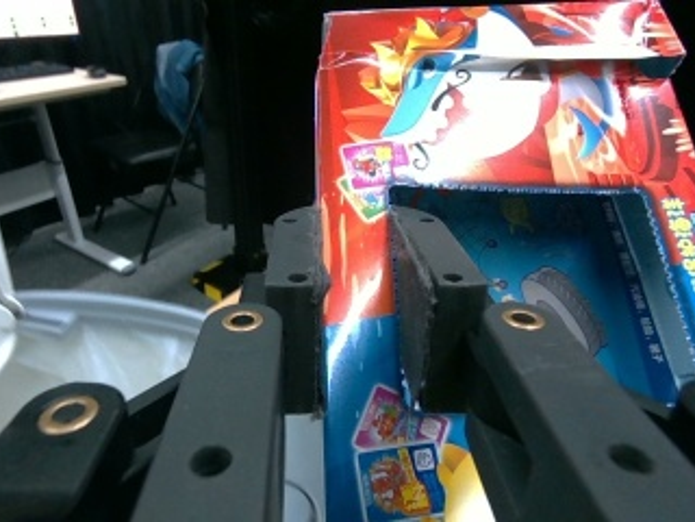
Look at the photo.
Q1. Report the depth value at the point at (224,242). A rough figure will do. Spell it out.
A1. Seven feet.

Q2. the point at (483,257) further from lens than the point at (444,392)
A2. Yes.

Q3. Which lies at a shorter distance from the camera: the point at (48,253) or the point at (38,462)?
A3. The point at (38,462).

Q4. From the camera's point of view, is the point at (216,144) or the point at (177,194) farther away?
A4. The point at (177,194).

Q5. Find the distance between the point at (177,194) and the point at (224,242). A rough figure will do. Spell it out.
A5. Two feet.

